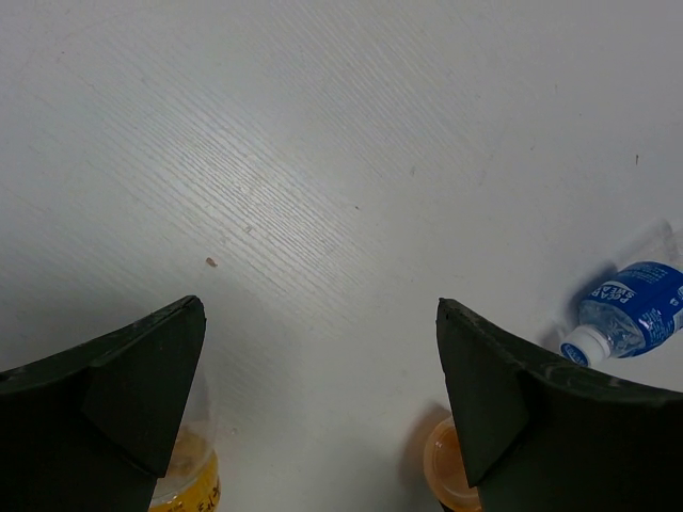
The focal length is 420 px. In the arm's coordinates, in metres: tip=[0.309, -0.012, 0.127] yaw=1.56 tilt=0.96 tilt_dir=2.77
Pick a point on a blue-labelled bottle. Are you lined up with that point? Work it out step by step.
Blue-labelled bottle: at (632, 314)
Where the gripper would land, going straight down: (240, 285)
Error right in the image ≈ 0.295 m
Error up in the image ≈ -0.029 m
Image right, in the arm's axes = (cos(yaw), sin(yaw)) = (cos(1.56), sin(1.56)) = (0.011, 1.000)
Image up, in the arm's axes = (-sin(yaw), cos(yaw)) = (-1.000, 0.011)
Move = error right * image right + error up * image up = 0.295 * (0.011, 1.000) + (-0.029) * (-1.000, 0.011) = (0.032, 0.295) m
Target = tip + move = (0.309, -0.012) + (0.032, 0.295) = (0.341, 0.283) m
Distance to move = sqrt(0.032^2 + 0.295^2) = 0.297 m
Lined up (within 0.02 m)? 0.297 >= 0.02, so no
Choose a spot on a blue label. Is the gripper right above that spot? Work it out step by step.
Blue label: at (646, 290)
Where the gripper would land, going straight down: (240, 285)
Error right in the image ≈ 0.313 m
Error up in the image ≈ -0.011 m
Image right, in the arm's axes = (cos(yaw), sin(yaw)) = (cos(1.56), sin(1.56)) = (0.011, 1.000)
Image up, in the arm's axes = (-sin(yaw), cos(yaw)) = (-1.000, 0.011)
Move = error right * image right + error up * image up = 0.313 * (0.011, 1.000) + (-0.011) * (-1.000, 0.011) = (0.014, 0.313) m
Target = tip + move = (0.309, -0.012) + (0.014, 0.313) = (0.323, 0.301) m
Distance to move = sqrt(0.014^2 + 0.313^2) = 0.313 m
Lined up (within 0.02 m)? 0.313 >= 0.02, so no
